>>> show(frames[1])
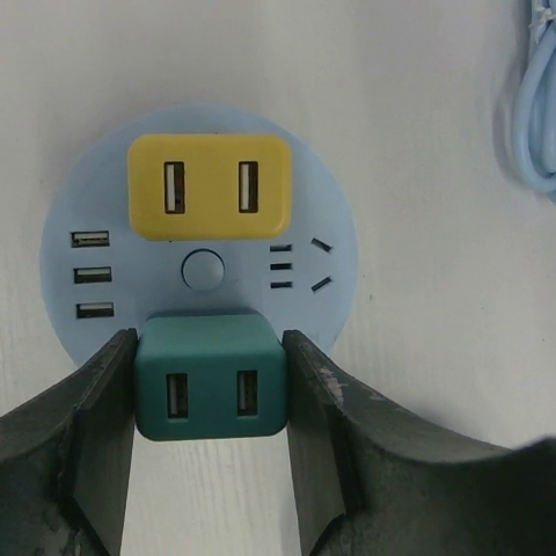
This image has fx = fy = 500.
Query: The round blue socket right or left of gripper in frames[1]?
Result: left
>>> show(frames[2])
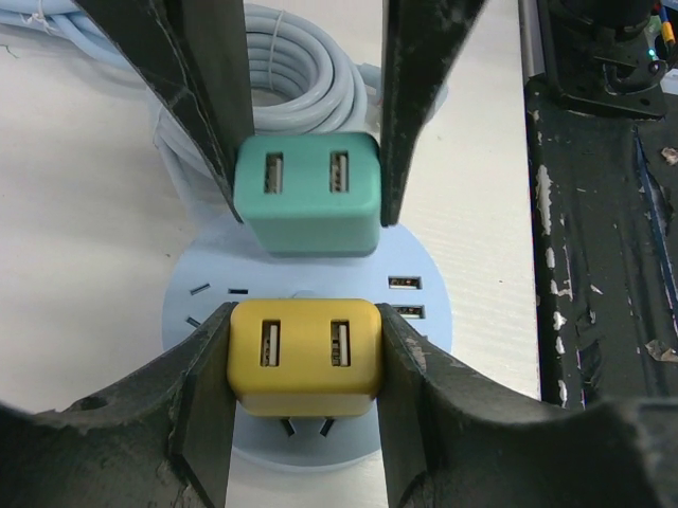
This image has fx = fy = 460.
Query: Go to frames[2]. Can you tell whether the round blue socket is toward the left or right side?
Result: left
